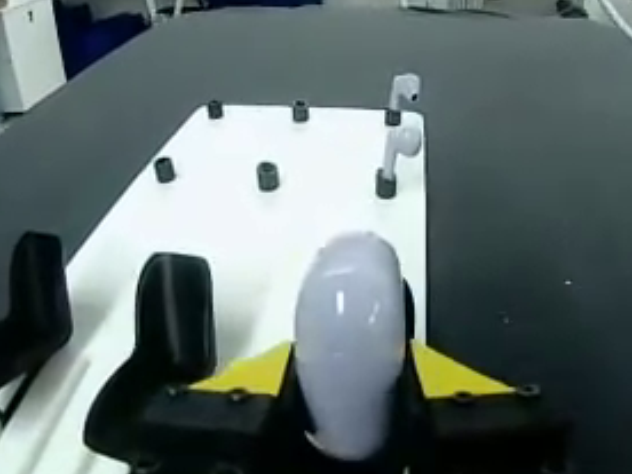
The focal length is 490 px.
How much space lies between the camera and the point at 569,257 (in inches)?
8.10

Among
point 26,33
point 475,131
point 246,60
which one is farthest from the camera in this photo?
point 26,33

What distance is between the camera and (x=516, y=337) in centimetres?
17.5

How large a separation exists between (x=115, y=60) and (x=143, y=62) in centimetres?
5.0

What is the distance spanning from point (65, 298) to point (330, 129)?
197mm

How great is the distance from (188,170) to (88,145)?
0.11 metres

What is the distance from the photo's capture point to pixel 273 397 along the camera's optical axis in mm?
90

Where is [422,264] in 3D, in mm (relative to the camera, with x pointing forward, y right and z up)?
(202, 45, -12)

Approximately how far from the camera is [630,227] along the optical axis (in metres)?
0.22

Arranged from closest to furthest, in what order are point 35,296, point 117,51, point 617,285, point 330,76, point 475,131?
point 35,296
point 617,285
point 475,131
point 330,76
point 117,51

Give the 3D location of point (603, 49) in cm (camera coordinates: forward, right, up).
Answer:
(46.9, 34.2, 21.5)

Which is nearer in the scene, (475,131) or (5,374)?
(5,374)

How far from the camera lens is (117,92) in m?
0.40

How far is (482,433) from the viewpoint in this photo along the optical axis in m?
0.07

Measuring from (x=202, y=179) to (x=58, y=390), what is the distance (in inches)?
5.62

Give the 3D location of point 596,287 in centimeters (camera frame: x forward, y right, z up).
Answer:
(18.9, 12.3, -2.6)

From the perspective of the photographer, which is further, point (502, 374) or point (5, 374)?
point (502, 374)

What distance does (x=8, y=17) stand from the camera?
1962mm

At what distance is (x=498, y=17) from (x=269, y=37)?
1.051 feet

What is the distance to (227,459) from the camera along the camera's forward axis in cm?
7.4

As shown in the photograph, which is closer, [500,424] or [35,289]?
[500,424]

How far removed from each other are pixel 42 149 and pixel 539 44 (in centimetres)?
51.1

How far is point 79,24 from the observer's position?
271.2 centimetres
